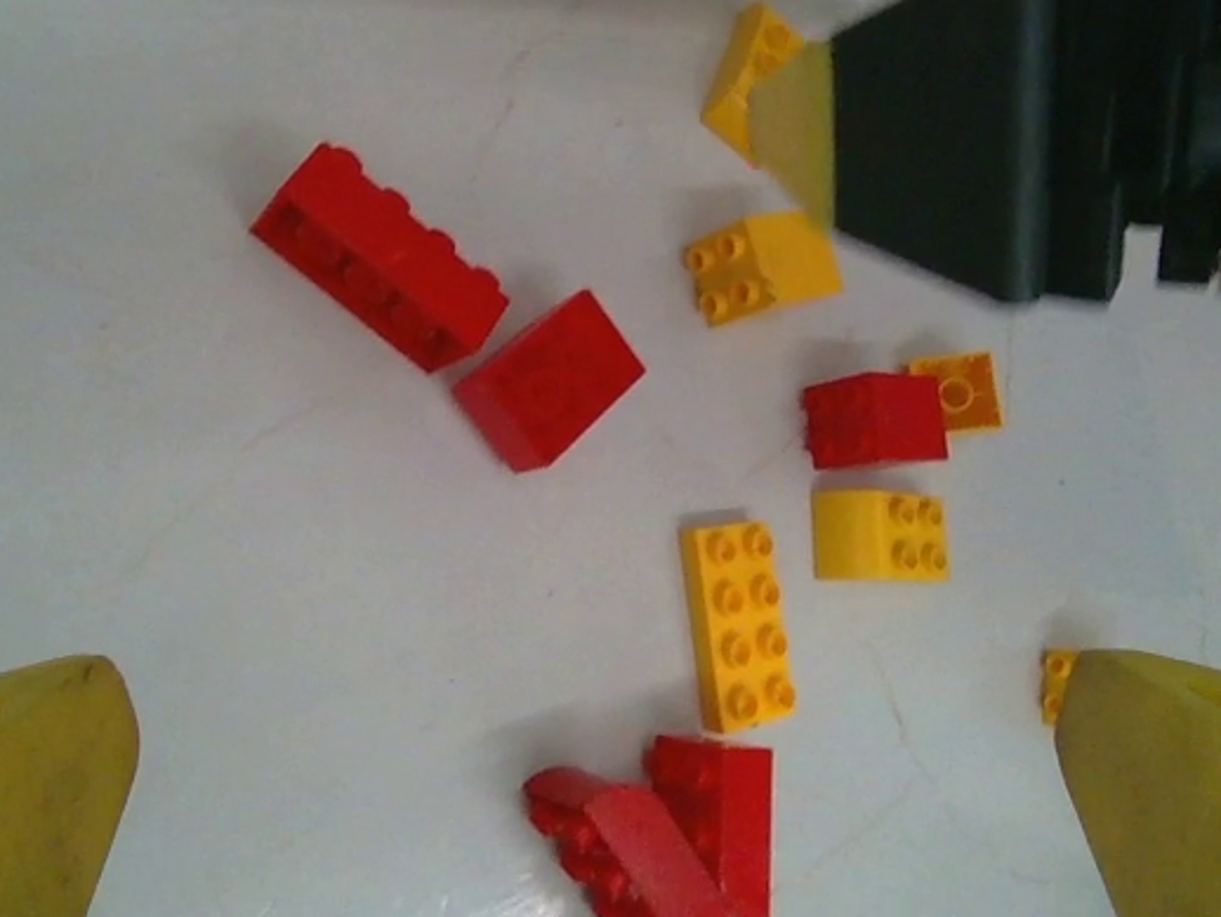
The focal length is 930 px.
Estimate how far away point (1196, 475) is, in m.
0.50
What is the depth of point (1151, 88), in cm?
13.9
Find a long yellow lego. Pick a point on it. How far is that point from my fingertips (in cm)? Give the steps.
Where the fingertips would meet: at (594, 701), depth: about 9.4 cm
Long yellow lego: at (748, 689), depth: about 29.3 cm
Ahead = object depth - fingertip depth = 29.3 - 9.4 = 19.9 cm
Right of the fingertips: about 5.2 cm
Down from the fingertips: about 7.0 cm
Straight-line distance = sqrt(ahead^2 + right^2 + down^2) = sqrt(19.9^2 + 5.2^2 + 7.0^2) = 21.7 cm
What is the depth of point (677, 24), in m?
0.36
